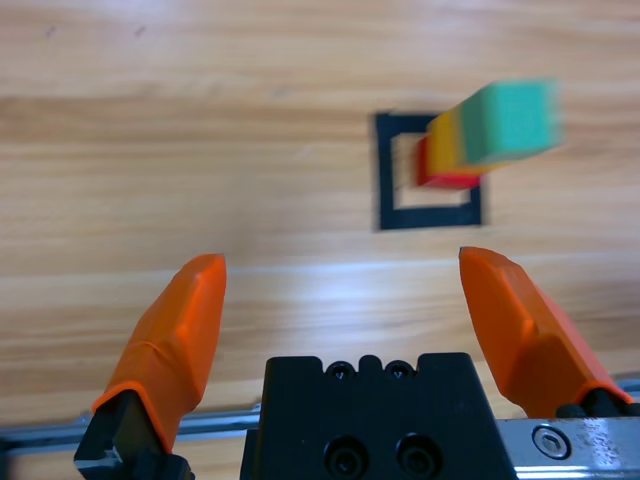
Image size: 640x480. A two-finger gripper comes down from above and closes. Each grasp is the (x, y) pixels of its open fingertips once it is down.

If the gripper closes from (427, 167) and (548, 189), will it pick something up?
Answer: No

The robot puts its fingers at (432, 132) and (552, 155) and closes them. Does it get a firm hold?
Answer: Yes

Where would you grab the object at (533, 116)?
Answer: [[492, 194], [502, 69]]

